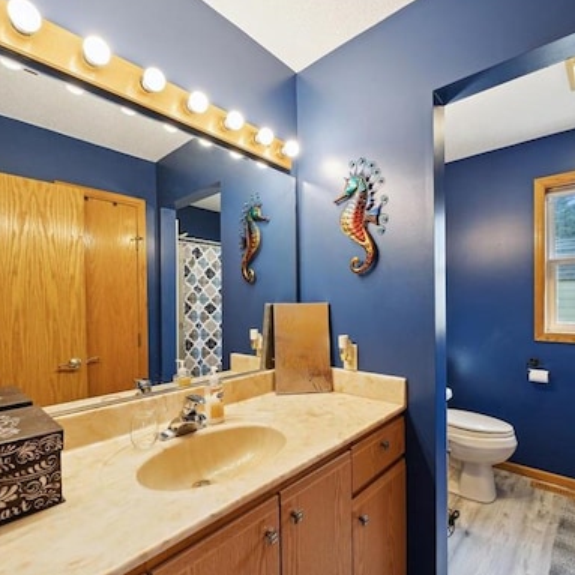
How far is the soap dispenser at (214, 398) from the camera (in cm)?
128.2
